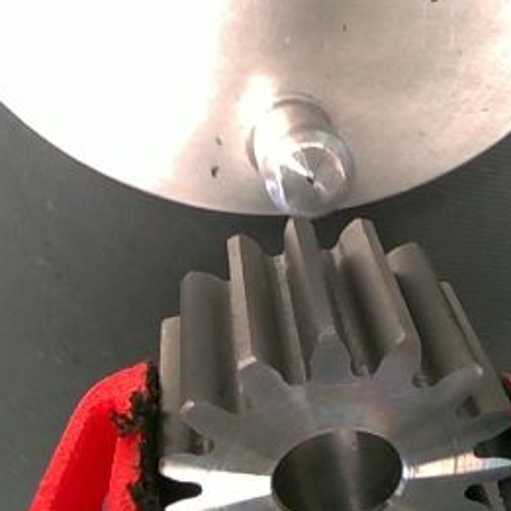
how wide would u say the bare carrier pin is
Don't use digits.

Fourteen millimetres

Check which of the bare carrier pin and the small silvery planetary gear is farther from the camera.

The bare carrier pin

